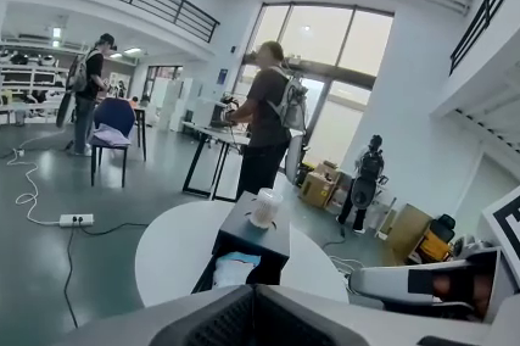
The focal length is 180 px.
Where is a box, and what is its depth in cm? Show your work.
Position in the image: (317, 190)
Endpoints: (303, 183), (329, 196)
Apparent span = √((329 − 303)² + (196 − 183)²) = 29 px
Actual span ≈ 50.8 cm
Depth = focal length × actual span ÷ apparent span = 180 × 50.8 ÷ 29 = 315.3 cm
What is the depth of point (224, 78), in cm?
460.1
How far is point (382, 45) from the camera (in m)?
2.873
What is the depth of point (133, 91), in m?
5.277
